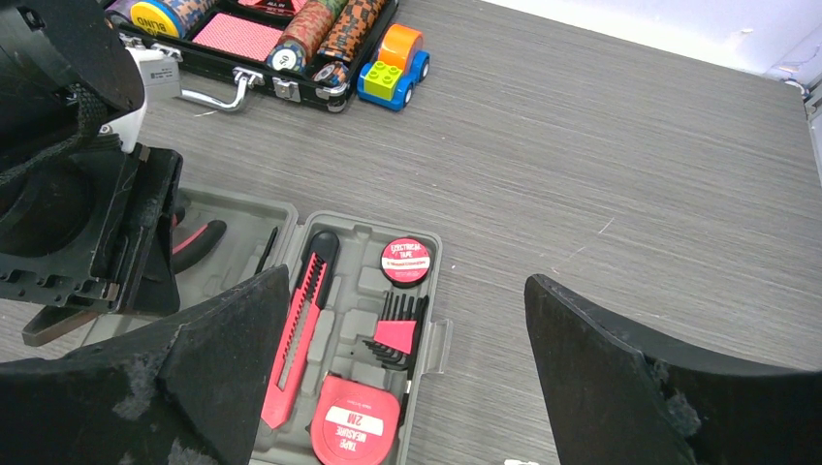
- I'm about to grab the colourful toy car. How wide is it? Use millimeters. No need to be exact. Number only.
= 54
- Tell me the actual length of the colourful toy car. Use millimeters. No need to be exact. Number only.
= 90
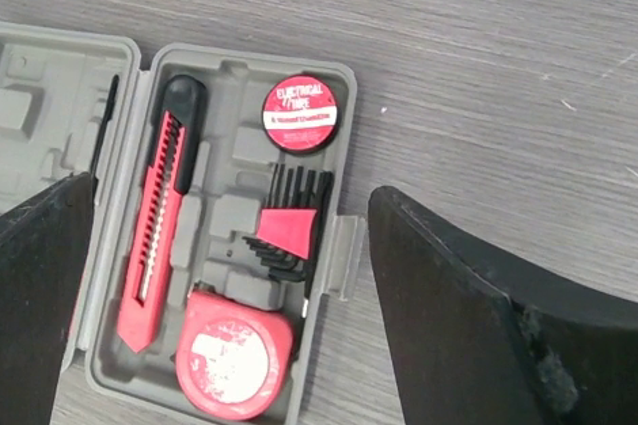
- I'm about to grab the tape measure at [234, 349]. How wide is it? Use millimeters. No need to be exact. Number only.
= 58
